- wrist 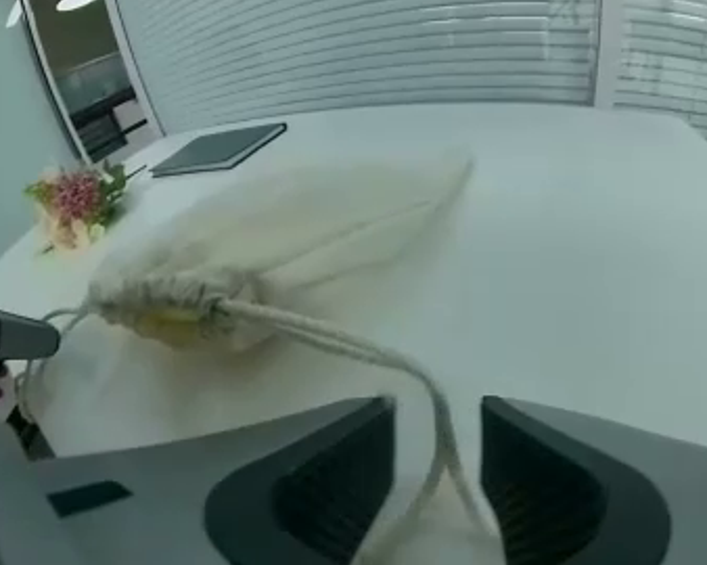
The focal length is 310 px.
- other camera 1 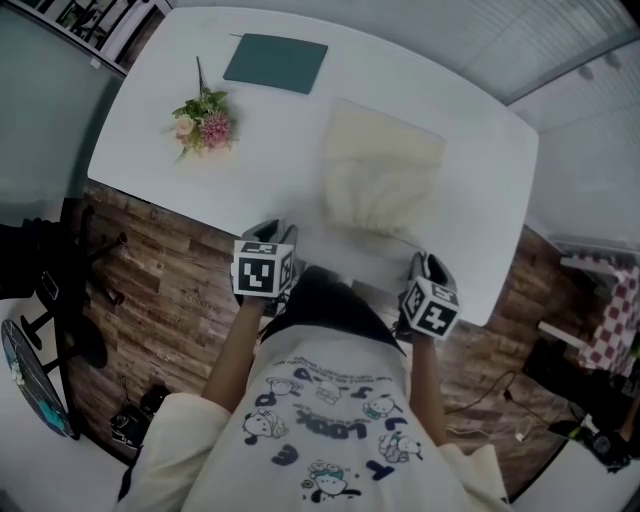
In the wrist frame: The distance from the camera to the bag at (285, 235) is 26cm.
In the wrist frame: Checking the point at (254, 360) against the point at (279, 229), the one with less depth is the point at (254, 360).
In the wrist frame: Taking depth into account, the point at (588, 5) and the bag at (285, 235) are 51cm apart.
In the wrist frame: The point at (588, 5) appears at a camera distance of 26cm.
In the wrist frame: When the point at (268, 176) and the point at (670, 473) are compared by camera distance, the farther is the point at (268, 176).
